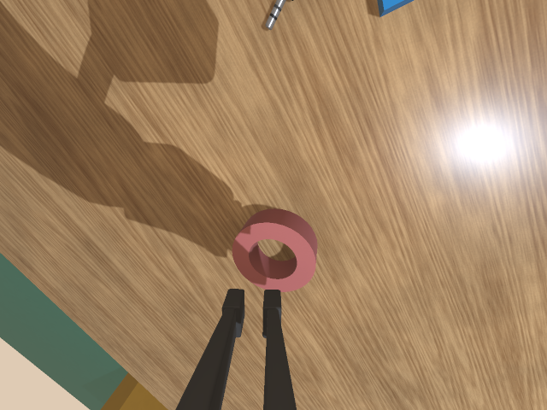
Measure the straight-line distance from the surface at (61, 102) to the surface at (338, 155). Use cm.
It comes to 18.8 cm.

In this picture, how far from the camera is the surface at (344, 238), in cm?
14.1 cm from the camera.

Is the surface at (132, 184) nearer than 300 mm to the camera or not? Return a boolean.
True

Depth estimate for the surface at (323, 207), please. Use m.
The camera is 0.136 m from the surface at (323, 207).

